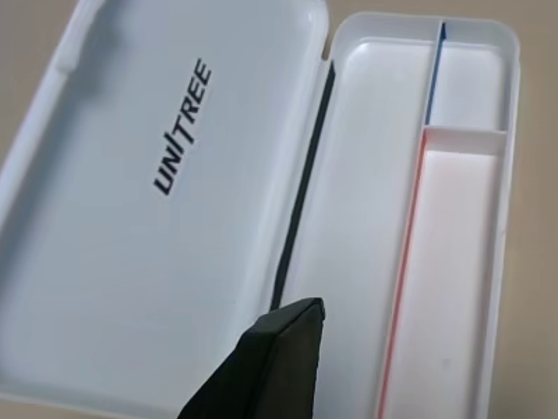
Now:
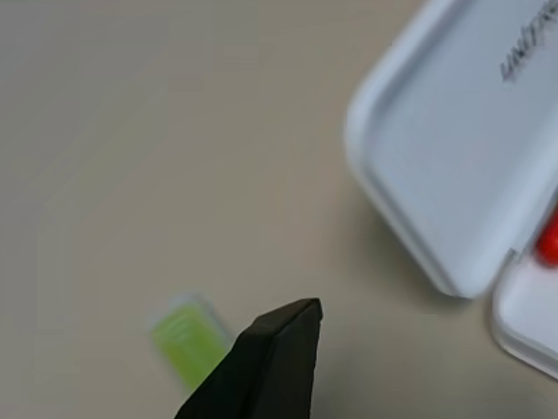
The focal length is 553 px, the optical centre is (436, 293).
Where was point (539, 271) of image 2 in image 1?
hidden
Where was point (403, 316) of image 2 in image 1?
out of view
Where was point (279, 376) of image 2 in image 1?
on the gripper
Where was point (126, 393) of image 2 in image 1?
out of view
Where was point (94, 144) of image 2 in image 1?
out of view
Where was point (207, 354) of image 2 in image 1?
out of view
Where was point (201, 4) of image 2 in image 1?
out of view
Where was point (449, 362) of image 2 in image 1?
out of view
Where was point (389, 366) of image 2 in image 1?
out of view
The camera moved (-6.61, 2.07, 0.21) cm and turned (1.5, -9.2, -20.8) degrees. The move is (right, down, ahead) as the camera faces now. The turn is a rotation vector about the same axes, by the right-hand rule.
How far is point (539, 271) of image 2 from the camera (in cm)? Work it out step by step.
Same point in image 1: hidden, so can't triangulate
Depth by eye ≈ 20.6 cm
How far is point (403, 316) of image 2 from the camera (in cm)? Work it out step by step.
Same point in image 1: out of view, so can't triangulate
Depth by eye ≈ 20.1 cm
